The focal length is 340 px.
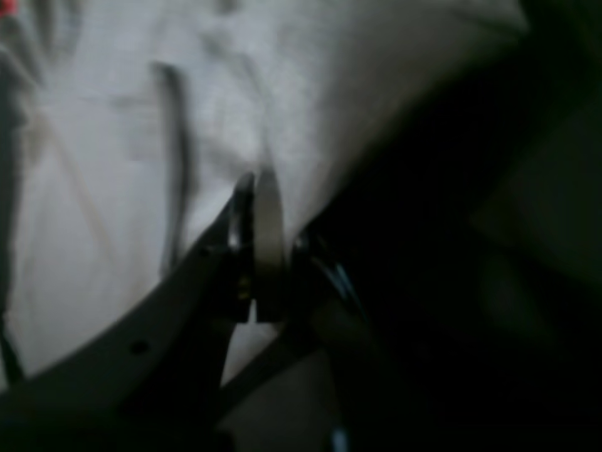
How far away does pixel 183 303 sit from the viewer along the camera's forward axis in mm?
67

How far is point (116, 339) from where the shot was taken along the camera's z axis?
58 millimetres

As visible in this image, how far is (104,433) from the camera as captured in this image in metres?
0.039

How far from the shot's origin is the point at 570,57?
8.5 cm

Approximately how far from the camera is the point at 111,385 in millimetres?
48

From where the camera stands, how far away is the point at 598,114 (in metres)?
0.083
